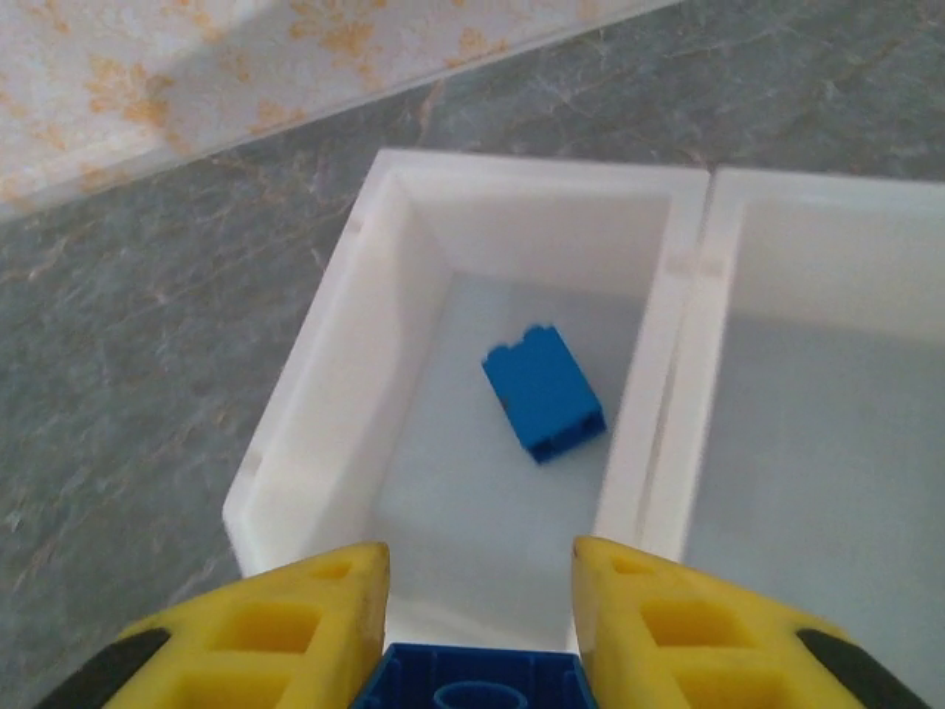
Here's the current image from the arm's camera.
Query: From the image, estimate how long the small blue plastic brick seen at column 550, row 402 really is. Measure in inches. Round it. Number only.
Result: 2
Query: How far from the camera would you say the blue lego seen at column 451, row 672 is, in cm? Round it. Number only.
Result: 8
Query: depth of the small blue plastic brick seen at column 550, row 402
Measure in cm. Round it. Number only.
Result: 21
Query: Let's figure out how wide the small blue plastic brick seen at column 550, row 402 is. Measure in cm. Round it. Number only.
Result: 3
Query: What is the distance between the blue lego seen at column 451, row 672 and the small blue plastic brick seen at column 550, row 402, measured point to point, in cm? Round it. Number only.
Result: 14
